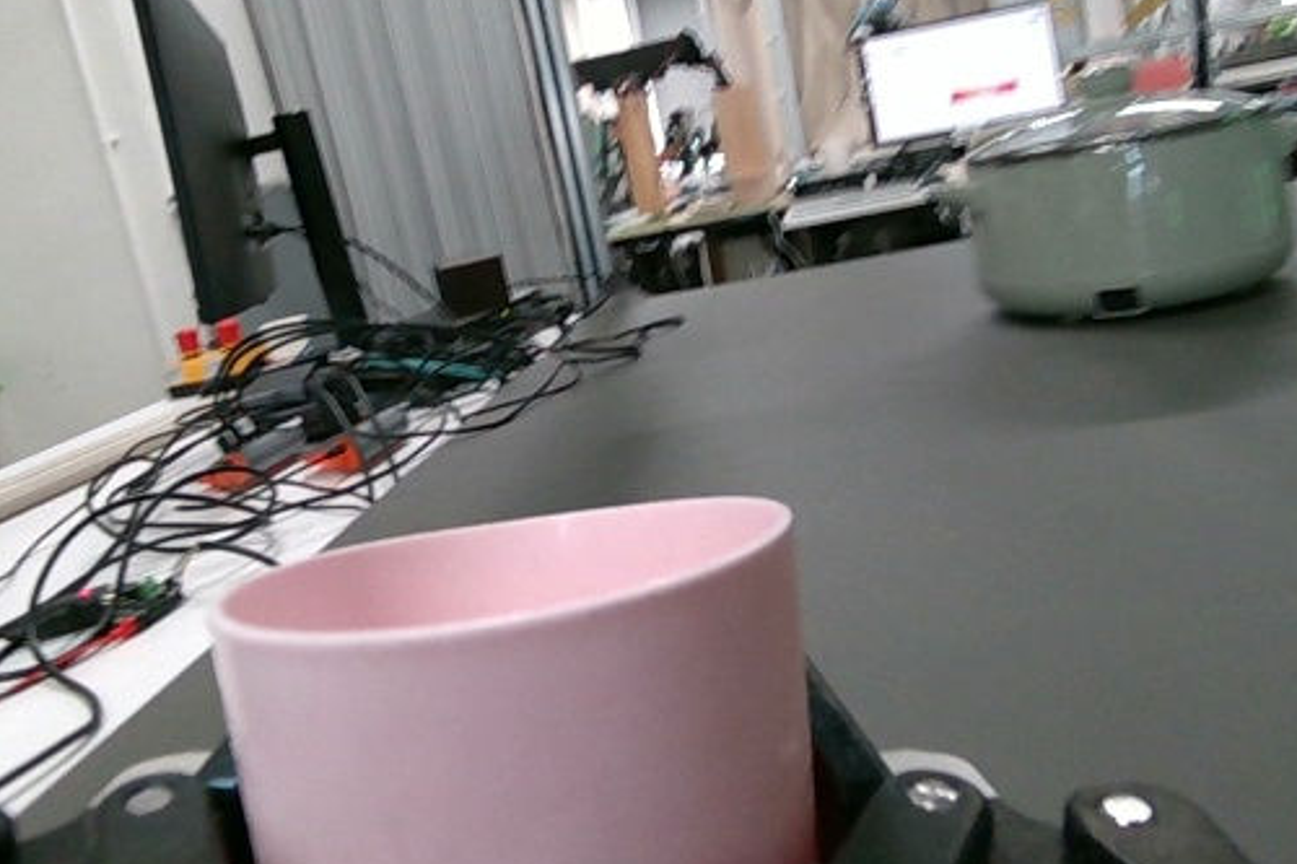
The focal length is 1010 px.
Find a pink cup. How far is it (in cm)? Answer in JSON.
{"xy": [522, 735], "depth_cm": 9.3}
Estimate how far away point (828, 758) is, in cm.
12.8
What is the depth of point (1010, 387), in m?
0.675
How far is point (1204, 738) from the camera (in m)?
0.292
